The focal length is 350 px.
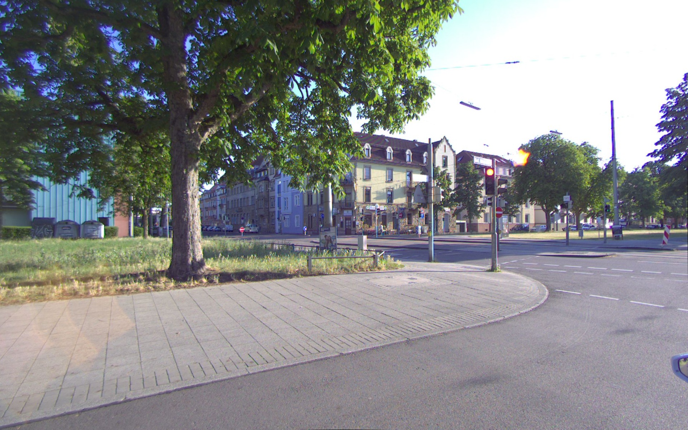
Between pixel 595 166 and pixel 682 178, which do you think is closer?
pixel 682 178

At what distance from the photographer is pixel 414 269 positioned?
9738 millimetres

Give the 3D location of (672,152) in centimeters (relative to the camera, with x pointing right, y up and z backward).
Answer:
(2838, 542, -3073)

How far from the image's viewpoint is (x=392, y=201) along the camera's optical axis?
196 feet

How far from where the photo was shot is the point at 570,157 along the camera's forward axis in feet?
182

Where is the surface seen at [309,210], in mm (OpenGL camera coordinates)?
(-6784, 1211, -63822)

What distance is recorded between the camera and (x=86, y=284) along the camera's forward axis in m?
6.65

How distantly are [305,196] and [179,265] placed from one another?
57.7 metres

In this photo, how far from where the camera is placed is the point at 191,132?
771 cm

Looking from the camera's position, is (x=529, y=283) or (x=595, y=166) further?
(x=595, y=166)

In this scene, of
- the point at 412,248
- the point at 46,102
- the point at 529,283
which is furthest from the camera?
the point at 412,248

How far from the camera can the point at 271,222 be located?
258ft

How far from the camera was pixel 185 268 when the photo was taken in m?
7.62

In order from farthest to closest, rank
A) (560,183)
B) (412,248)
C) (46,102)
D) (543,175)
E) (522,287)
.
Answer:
(543,175), (560,183), (412,248), (46,102), (522,287)

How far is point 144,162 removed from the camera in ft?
39.9

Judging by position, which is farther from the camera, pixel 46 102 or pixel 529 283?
pixel 46 102

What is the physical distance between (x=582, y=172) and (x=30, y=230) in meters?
68.2

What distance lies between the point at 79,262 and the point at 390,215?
51.7 m

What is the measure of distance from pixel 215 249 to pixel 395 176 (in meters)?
47.9

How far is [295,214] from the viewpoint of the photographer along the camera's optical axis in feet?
225

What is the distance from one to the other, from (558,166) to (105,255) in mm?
61309

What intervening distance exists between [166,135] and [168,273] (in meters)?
2.83

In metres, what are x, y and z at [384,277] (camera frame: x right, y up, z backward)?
(0.90, -1.37, -8.44)
